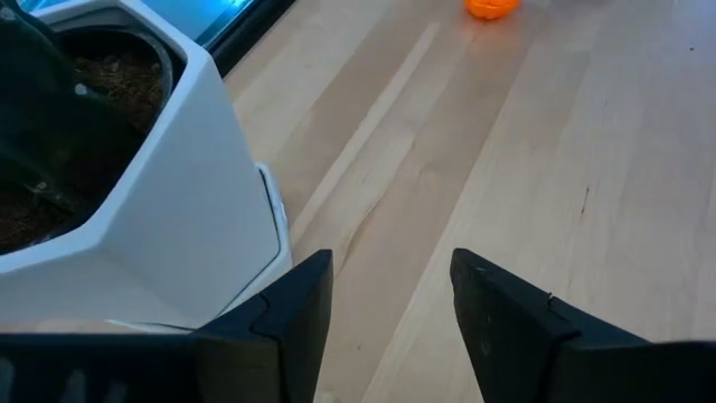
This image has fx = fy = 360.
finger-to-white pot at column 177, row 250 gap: 8.4 cm
